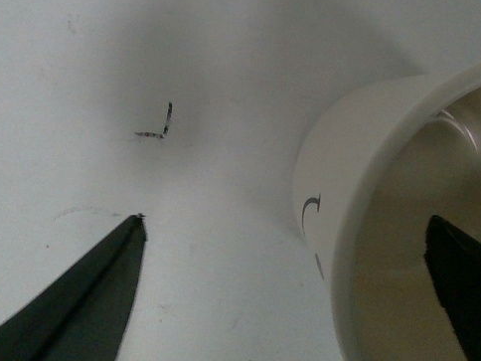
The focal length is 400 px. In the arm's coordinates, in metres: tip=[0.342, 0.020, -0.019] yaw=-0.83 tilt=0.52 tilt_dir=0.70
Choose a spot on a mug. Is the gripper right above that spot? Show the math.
Mug: pixel (361, 183)
Going straight down, the gripper lands at: (257, 181)
Gap right in the image ≈ 0.015 m
Gap up in the image ≈ 0.011 m
Image right, in the arm's axes = (cos(yaw), sin(yaw)) = (cos(-0.83), sin(-0.83)) = (0.675, -0.738)
Image up, in the arm's axes = (-sin(yaw), cos(yaw)) = (0.738, 0.675)
Move = gap right × image right + gap up × image up = 0.015 × (0.675, -0.738) + 0.011 × (0.738, 0.675) = (0.018, -0.004) m
Goal = tip + move = (0.342, 0.020) + (0.018, -0.004) = (0.360, 0.016) m
Length of the move = √(0.018² + (-0.004)²) = 0.018 m
Lined up (within 0.02 m)? 0.018 < 0.02, so yes
